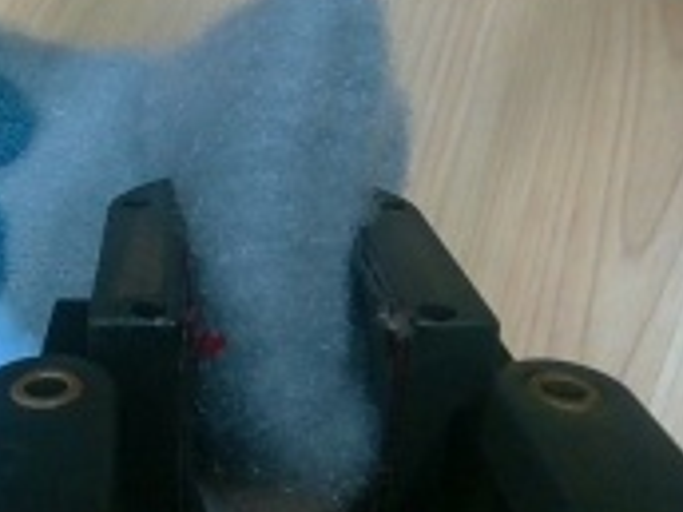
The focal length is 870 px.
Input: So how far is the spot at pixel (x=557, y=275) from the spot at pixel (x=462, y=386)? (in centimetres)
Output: 17 centimetres
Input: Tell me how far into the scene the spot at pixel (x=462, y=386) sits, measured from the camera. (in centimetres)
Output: 8 centimetres
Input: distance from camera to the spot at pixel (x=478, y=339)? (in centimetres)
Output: 7 centimetres
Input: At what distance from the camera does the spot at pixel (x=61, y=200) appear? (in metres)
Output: 0.10 metres
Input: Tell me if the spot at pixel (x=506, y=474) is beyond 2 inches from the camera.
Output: yes
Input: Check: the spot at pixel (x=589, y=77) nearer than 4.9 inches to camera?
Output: no
